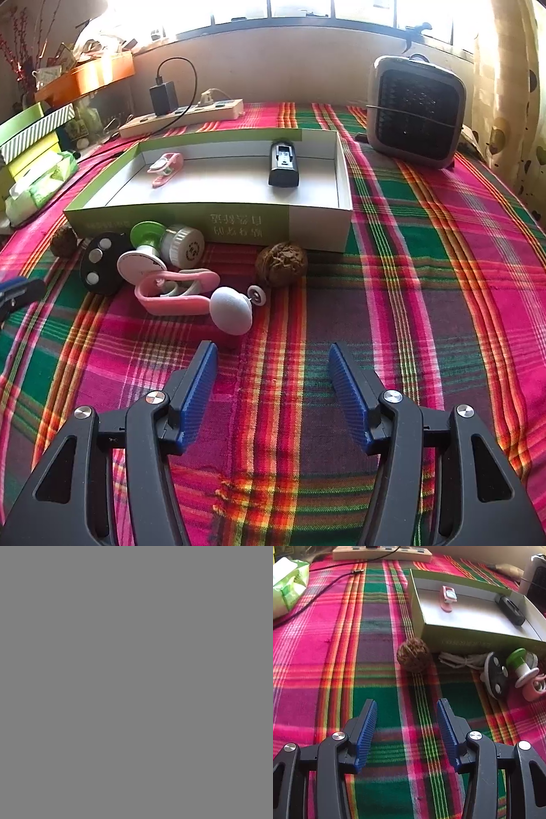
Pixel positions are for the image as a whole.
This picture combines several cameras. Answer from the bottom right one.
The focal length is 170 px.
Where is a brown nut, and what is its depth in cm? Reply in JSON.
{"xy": [413, 655], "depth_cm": 13.6}
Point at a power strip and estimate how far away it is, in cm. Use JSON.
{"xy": [382, 553], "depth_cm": 34.9}
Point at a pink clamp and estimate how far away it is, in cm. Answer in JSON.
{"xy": [536, 688], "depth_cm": 14.7}
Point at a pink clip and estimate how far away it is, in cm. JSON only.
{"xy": [448, 597], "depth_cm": 21.3}
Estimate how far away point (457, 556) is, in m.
0.515
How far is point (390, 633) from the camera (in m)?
0.183
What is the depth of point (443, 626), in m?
0.146
